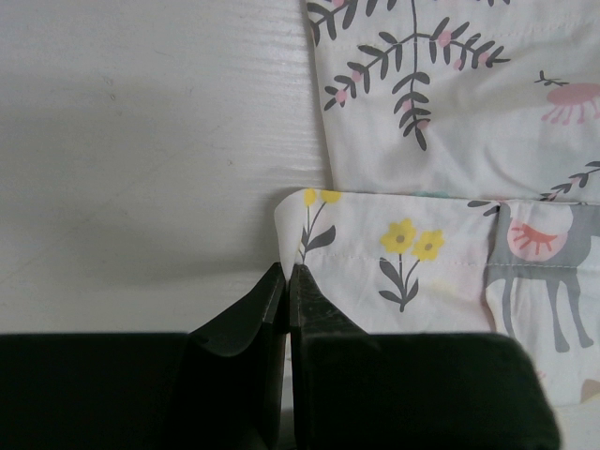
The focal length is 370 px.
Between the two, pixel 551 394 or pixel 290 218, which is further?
pixel 551 394

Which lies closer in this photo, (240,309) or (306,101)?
(240,309)

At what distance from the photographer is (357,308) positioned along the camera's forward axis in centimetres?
15.8

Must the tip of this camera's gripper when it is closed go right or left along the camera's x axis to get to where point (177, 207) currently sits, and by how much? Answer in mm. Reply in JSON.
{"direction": "left", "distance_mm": 42}

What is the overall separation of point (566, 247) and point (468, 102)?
81 mm

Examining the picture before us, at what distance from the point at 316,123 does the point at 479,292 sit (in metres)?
0.105

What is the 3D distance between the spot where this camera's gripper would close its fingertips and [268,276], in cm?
2.5

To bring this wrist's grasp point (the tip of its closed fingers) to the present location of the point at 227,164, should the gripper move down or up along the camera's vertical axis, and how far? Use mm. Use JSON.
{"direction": "up", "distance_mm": 41}

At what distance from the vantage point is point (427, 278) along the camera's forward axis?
0.520ft

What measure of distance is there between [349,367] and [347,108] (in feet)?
0.392

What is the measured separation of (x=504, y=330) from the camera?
168 mm

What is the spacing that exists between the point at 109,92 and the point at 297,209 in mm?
77

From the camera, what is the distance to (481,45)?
0.137 metres

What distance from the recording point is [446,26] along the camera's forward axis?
13.3 cm

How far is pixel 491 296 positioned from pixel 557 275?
0.032 meters

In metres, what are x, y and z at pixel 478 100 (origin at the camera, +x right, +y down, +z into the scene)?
(0.068, -0.050, 0.140)

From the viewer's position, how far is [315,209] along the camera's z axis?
144mm

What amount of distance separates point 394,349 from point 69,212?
0.138 m

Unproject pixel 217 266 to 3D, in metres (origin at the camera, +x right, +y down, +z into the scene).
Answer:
(-0.035, 0.015, 0.151)

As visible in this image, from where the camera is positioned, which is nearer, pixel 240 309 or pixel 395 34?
pixel 240 309

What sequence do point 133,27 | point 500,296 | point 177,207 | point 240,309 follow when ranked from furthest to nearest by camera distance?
point 500,296
point 177,207
point 133,27
point 240,309

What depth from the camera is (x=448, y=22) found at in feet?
0.434

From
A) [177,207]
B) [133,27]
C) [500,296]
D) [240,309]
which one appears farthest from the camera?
[500,296]

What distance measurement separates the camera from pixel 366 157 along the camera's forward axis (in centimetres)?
14.0

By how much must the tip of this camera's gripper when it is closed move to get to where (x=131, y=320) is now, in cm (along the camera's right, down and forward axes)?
(-6.5, 2.1, 0.2)

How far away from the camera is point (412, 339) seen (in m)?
0.033

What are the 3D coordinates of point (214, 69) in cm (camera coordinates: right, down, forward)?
(-3.1, -5.5, 12.6)
